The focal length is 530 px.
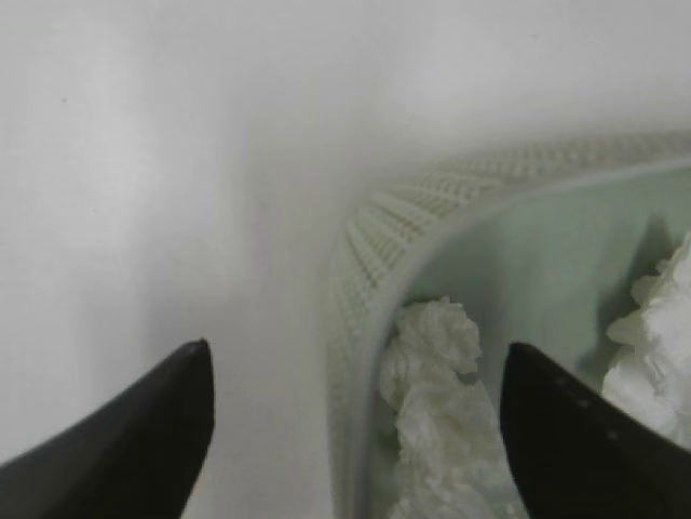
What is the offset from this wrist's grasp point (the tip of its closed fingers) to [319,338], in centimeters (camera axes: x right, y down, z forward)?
(-1.1, 0.0, 5.3)

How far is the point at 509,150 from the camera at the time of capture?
17.5 cm

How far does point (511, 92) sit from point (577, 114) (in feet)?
0.085

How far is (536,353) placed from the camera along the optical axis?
0.361 ft

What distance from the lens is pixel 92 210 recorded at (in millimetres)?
145

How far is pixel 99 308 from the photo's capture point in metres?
0.153

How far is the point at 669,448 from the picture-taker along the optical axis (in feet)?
0.255

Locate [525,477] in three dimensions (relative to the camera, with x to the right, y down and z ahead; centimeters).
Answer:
(3.6, 4.7, 10.7)

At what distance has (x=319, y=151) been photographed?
0.158 m

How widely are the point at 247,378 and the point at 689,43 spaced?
0.607 ft

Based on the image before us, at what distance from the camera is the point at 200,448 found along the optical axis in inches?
4.36

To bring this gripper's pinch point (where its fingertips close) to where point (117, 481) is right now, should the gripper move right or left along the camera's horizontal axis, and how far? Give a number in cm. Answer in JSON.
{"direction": "left", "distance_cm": 3.4}

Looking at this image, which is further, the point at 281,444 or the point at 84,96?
the point at 281,444

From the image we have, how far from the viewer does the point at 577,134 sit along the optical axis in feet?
0.587

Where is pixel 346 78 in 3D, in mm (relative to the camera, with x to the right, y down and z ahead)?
(0, -47, 155)

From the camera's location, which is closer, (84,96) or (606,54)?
(84,96)

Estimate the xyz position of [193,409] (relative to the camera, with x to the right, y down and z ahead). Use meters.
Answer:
(-0.030, 0.033, 0.106)

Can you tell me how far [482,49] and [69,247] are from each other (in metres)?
0.133

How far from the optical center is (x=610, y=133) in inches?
7.30

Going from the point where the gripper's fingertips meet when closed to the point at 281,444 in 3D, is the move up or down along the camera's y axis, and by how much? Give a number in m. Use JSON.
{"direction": "down", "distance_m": 0.037}

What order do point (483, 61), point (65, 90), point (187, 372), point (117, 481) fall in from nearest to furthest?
point (117, 481) → point (187, 372) → point (65, 90) → point (483, 61)

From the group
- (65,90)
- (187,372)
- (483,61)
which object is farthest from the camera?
(483,61)

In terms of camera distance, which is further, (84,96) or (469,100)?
(469,100)

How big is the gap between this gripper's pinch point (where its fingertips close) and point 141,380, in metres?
0.046

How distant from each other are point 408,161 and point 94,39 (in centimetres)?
9.2

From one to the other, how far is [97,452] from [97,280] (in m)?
0.085
